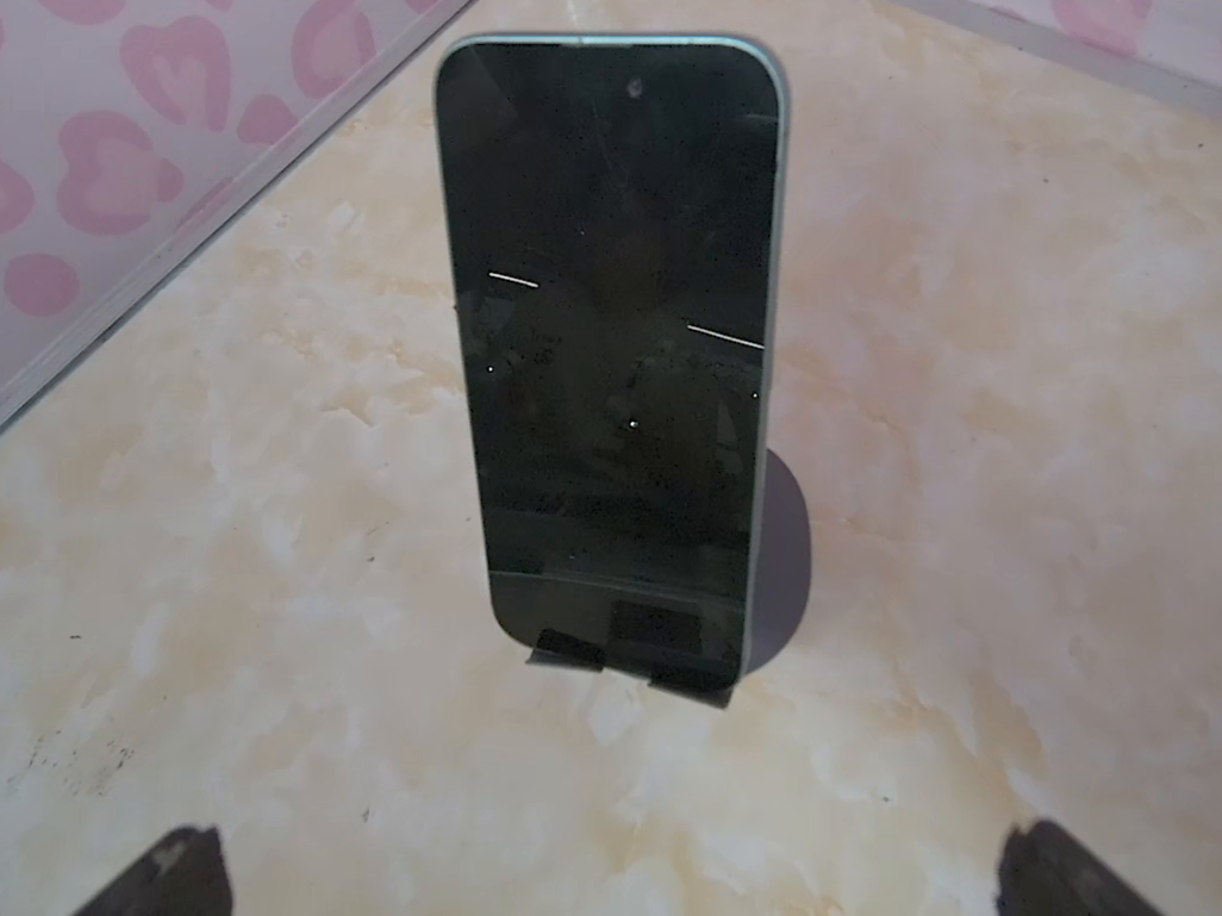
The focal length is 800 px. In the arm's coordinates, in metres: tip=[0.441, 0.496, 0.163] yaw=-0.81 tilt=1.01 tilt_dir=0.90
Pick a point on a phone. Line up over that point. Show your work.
Phone: at (608, 141)
Spot straight below the gripper: (728, 903)
Offset right in the picture ~ -0.001 m
Offset up in the picture ~ 0.115 m
Picture right, in the arm's axes = (cos(yaw), sin(yaw)) = (cos(-0.81), sin(-0.81)) = (0.689, -0.724)
Picture up, in the arm's axes = (-sin(yaw), cos(yaw)) = (0.724, 0.689)
Move = offset right * picture right + offset up * picture up = -0.001 * (0.689, -0.724) + 0.115 * (0.724, 0.689) = (0.083, 0.080) m
New position = tip + move = (0.441, 0.496) + (0.083, 0.080) = (0.524, 0.576) m
Distance to move = sqrt(0.083**2 + 0.080**2) = 0.115 m
Lined up before the move (within 0.02 m)? 0.115 >= 0.02, so no
